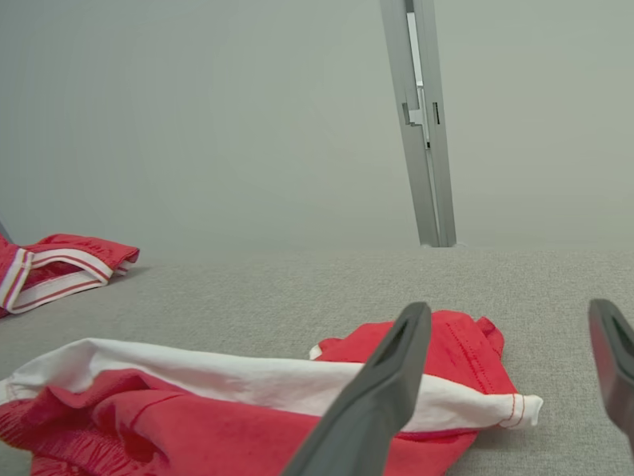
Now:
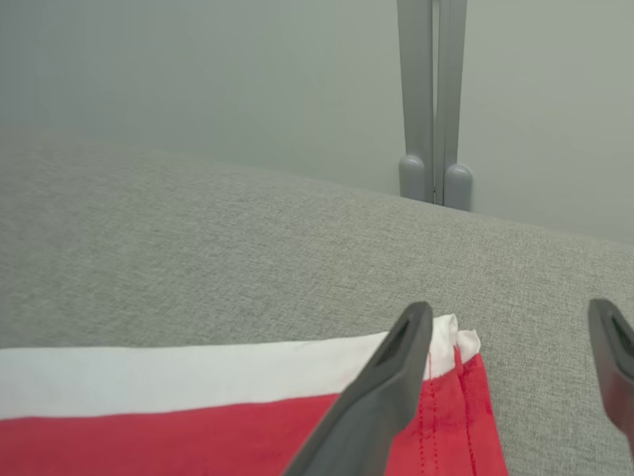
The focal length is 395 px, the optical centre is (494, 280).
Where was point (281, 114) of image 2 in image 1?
[330, 235]
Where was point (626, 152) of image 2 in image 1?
[567, 207]
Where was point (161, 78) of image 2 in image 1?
[242, 228]
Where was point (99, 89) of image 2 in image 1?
[192, 245]
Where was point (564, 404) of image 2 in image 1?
[540, 287]
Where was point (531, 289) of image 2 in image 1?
[516, 258]
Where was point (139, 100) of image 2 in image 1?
[223, 247]
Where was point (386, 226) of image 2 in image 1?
[433, 250]
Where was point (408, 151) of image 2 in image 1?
[422, 241]
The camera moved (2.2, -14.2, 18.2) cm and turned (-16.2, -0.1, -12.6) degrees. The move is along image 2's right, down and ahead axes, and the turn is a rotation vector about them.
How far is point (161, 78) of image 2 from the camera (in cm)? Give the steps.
Same point in image 1: (242, 228)
Lens distortion: too large to triangulate
Estimated depth ≈ 54.1 cm
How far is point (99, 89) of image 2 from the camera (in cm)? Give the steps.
Same point in image 1: (192, 245)
Lens distortion: too large to triangulate
Estimated depth ≈ 57.1 cm
